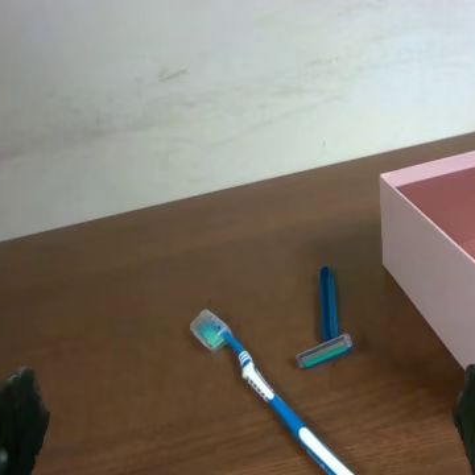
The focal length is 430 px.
Prompt: How far in front of the tool tip does the blue toothbrush at (210,329) sit along the tool axis, ignoring sideways offset? No need to be exact.
Response: Around 8in forward.

